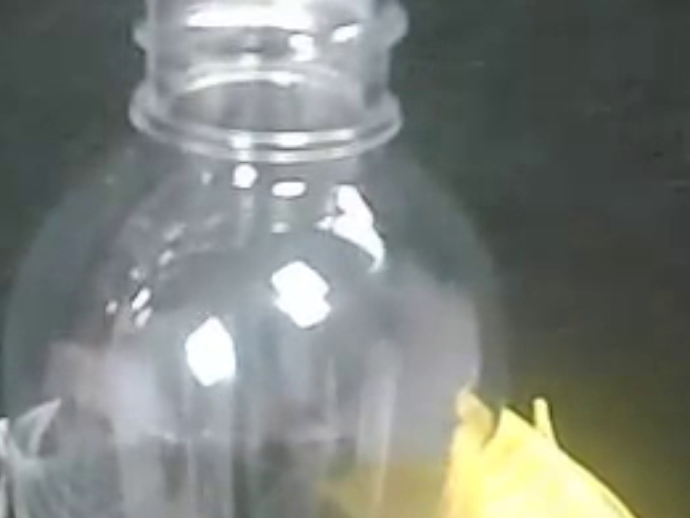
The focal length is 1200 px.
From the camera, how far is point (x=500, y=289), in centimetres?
~19.2 centimetres
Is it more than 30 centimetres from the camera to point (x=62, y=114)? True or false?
false
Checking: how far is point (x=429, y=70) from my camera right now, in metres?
~0.191 metres
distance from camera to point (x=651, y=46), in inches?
~7.9 inches
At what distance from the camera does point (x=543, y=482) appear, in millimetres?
~118 millimetres
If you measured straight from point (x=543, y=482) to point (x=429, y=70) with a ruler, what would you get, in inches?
~3.5 inches
